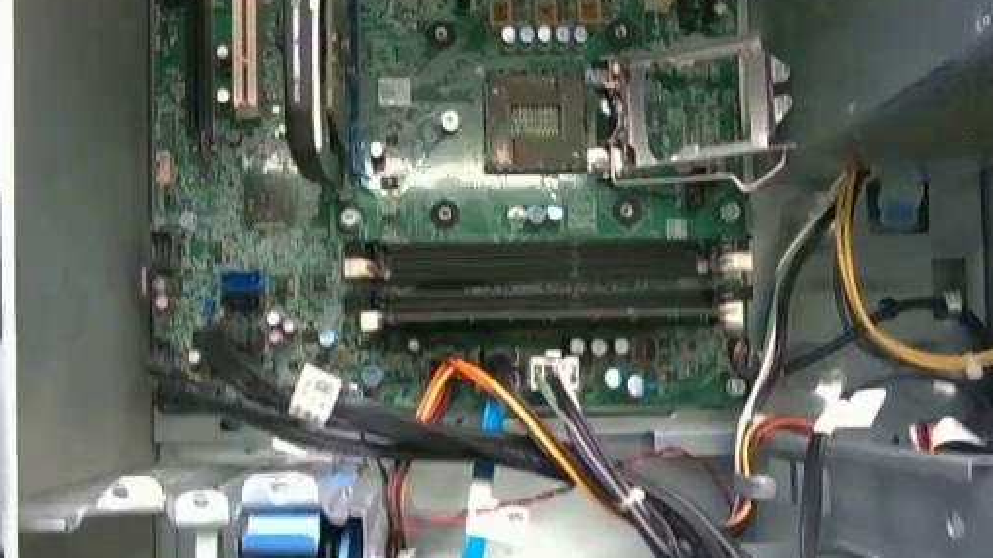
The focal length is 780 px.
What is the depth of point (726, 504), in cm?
32.0
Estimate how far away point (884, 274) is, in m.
0.329
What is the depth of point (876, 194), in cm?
32.8
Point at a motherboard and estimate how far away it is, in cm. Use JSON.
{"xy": [455, 118], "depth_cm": 31.7}
